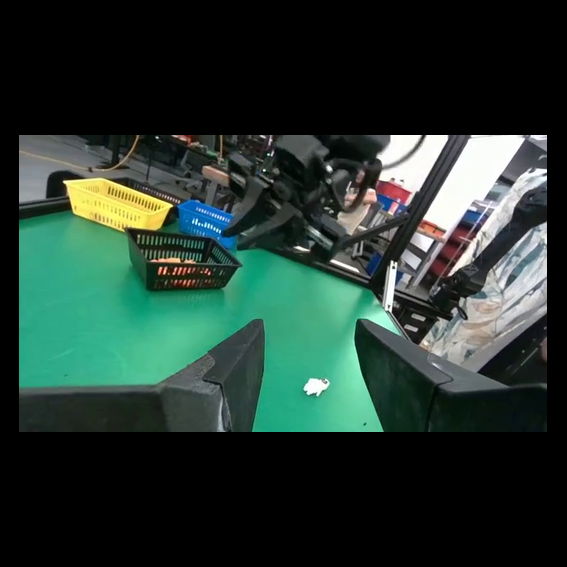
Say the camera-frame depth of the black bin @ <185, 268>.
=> 40.5 centimeters
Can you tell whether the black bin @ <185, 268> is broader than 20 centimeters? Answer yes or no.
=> No
